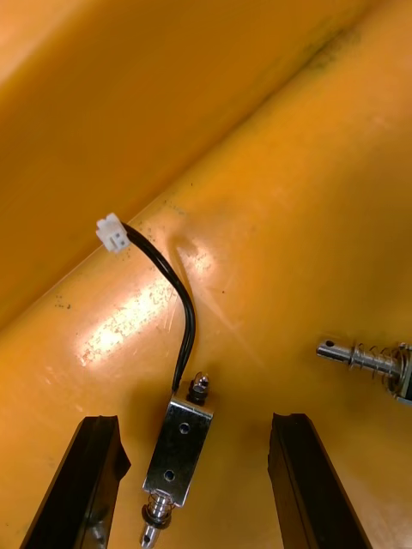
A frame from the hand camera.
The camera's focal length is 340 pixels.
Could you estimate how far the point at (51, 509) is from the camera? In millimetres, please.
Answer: ~71 millimetres
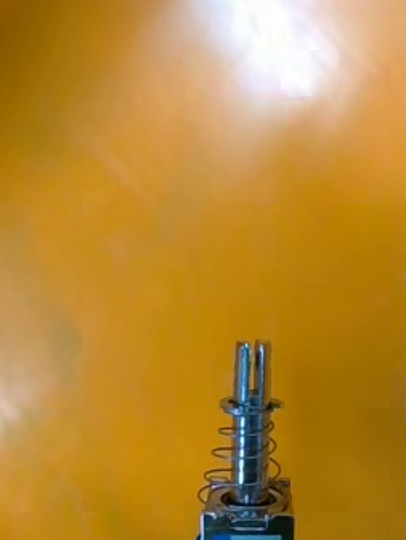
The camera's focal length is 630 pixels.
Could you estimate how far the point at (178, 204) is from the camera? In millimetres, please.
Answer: ~131 millimetres
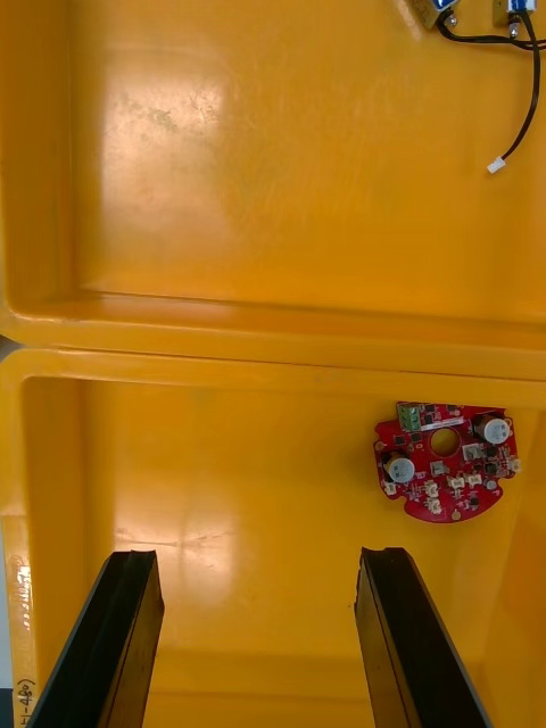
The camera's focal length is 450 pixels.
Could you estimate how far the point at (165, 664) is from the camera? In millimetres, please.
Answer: ~340 millimetres
